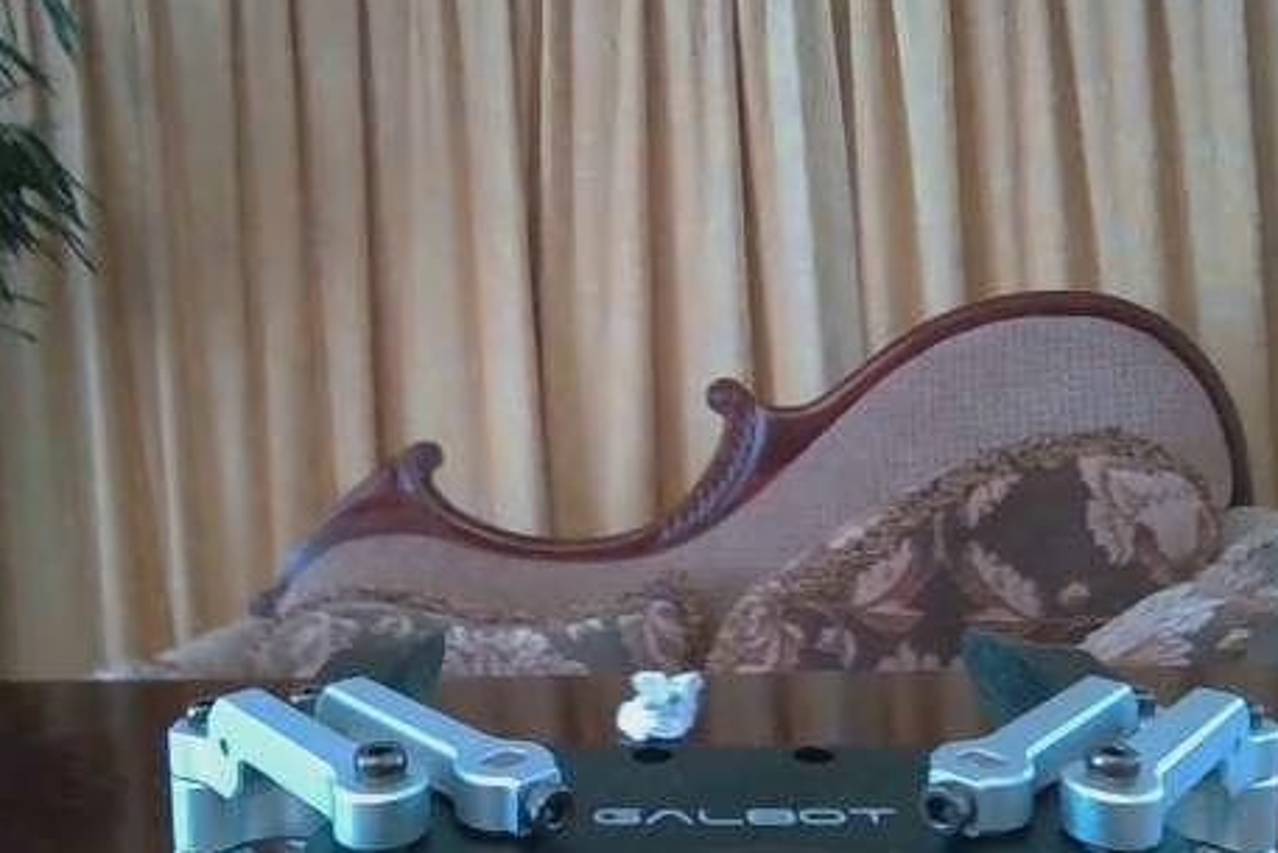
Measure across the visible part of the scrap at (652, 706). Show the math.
Actual span ~ 3.9 cm
Edge pixels: (622, 706), (697, 706)
Span in pixels = 697 - 622 = 75 px
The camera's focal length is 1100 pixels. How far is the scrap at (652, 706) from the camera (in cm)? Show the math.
Distance = focal length * actual span / span in pixels = 1100 * 3.9 / 75 = 57.2 cm
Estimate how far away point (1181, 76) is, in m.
2.225
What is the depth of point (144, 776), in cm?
56.1
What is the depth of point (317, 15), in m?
2.527
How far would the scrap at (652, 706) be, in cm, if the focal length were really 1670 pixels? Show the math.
Distance = focal length * actual span / span in pixels = 1670 * 3.9 / 75 = 86.8 cm
